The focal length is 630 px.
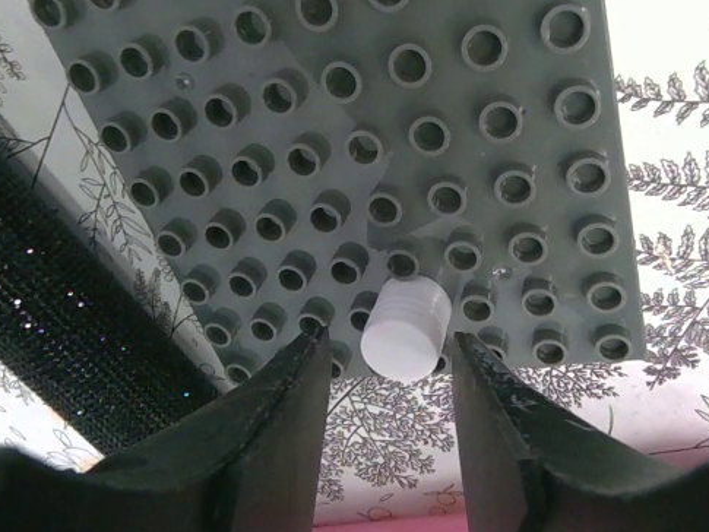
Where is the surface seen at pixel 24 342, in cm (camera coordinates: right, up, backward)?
(-9.2, -2.1, -18.1)

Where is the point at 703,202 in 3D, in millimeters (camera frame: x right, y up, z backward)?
(82, 15, -141)

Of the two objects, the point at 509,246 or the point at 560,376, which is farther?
the point at 560,376

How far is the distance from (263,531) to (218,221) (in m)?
0.10

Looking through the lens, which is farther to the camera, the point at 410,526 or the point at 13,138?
the point at 410,526

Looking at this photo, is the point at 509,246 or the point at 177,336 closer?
the point at 509,246

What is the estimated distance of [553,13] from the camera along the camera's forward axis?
120mm

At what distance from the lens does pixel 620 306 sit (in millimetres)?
148

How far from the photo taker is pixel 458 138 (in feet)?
0.46

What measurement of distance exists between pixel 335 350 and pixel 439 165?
0.221ft

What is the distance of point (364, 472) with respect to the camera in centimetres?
23.1

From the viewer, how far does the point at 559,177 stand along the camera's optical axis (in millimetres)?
139

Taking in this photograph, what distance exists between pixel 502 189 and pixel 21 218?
130 millimetres

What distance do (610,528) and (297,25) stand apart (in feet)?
0.40

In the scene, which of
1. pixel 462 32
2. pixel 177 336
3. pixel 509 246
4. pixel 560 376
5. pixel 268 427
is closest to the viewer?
pixel 268 427

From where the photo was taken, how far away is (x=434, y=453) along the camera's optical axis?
21.4 cm

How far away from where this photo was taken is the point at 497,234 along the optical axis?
15.1 centimetres

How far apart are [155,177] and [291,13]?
0.197 ft

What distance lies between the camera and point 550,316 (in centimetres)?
15.5

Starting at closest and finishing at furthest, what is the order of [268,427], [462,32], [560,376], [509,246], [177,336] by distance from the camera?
[268,427] < [462,32] < [509,246] < [560,376] < [177,336]

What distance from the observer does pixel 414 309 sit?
0.15 meters

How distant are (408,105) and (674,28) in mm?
57

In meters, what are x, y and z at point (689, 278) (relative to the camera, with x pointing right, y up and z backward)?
(0.084, -0.003, -0.153)
